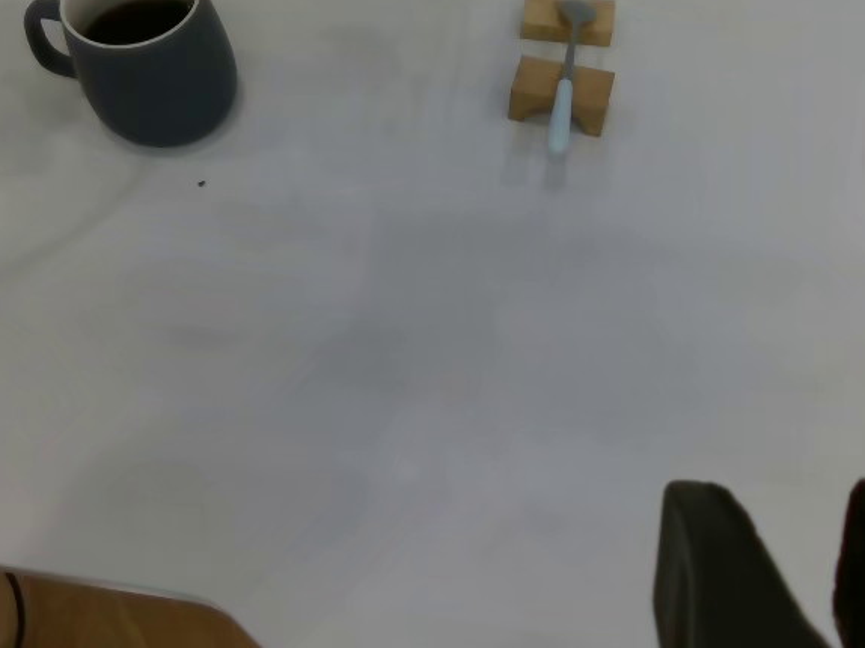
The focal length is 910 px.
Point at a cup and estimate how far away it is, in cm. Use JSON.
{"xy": [151, 64], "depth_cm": 52.1}
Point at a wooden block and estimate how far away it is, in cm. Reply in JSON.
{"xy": [543, 23], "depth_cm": 61.8}
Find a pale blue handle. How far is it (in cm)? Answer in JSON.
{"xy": [559, 124], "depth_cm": 54.7}
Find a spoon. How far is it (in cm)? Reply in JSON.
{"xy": [580, 14], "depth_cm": 62.0}
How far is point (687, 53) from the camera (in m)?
0.613
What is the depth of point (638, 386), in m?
0.498
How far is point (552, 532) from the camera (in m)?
0.459
